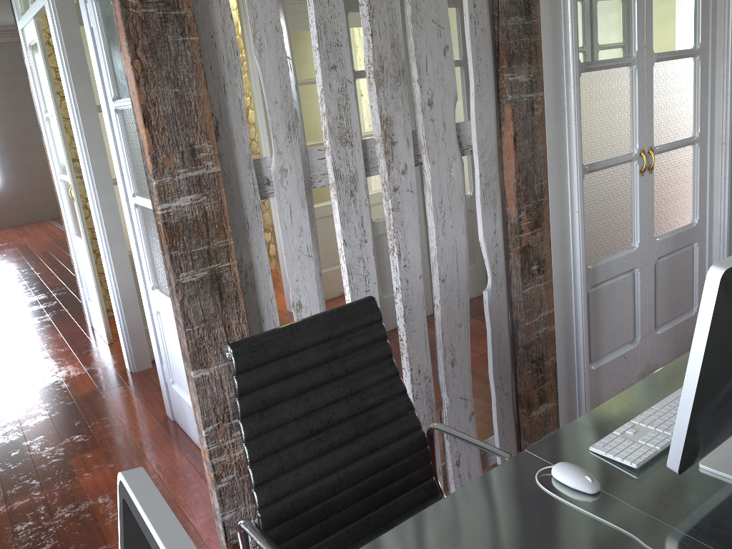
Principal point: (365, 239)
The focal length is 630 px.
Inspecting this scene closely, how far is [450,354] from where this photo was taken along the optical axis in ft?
7.56

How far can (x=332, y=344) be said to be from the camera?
5.19 ft

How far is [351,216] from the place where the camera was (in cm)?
198

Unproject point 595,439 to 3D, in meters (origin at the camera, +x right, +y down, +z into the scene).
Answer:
(0.52, 0.45, 1.43)

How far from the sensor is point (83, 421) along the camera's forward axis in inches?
133

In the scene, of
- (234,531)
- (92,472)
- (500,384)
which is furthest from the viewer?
(92,472)

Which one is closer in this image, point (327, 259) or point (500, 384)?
point (500, 384)

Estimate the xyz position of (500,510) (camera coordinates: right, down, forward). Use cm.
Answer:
(26, 53, 123)

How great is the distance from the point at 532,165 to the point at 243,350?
1.38 metres

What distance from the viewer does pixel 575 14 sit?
2.34 metres

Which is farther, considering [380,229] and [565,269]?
[380,229]

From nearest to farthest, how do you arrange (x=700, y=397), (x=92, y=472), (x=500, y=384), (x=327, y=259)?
(x=700, y=397), (x=500, y=384), (x=92, y=472), (x=327, y=259)

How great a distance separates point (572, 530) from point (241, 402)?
0.74m

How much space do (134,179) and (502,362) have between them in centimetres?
179

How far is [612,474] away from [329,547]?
27.5 inches

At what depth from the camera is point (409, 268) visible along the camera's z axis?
2138mm

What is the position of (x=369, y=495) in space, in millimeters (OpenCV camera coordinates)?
(10, 651, 1605)

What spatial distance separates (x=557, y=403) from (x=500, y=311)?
1.78 feet

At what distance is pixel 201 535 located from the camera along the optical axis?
7.78 feet

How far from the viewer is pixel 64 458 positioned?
3.02 meters

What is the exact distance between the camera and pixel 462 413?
2.38m

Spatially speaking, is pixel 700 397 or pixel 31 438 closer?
pixel 700 397

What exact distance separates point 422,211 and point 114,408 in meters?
2.16
